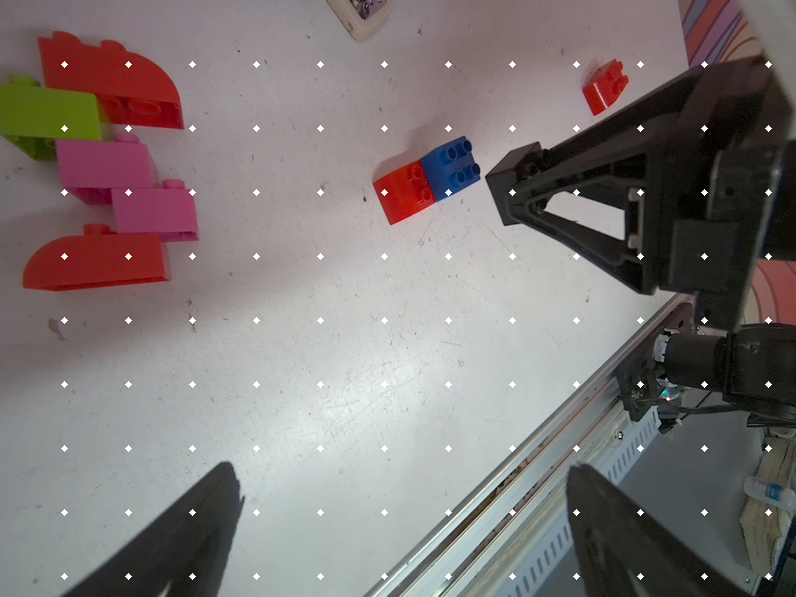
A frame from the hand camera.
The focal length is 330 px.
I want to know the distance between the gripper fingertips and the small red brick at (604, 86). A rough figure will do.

44 cm.

